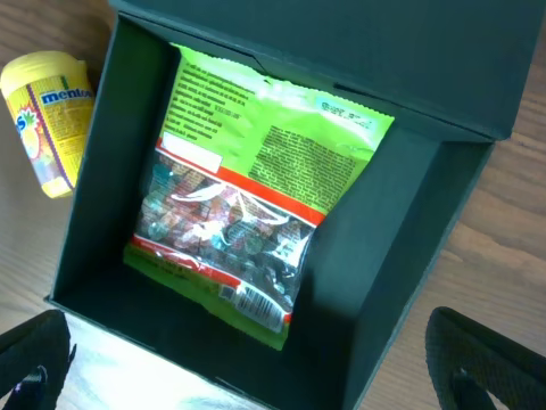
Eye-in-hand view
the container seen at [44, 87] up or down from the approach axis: Up.
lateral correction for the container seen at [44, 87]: Left: 12.8 centimetres.
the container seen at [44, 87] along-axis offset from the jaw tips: 17.3 centimetres.
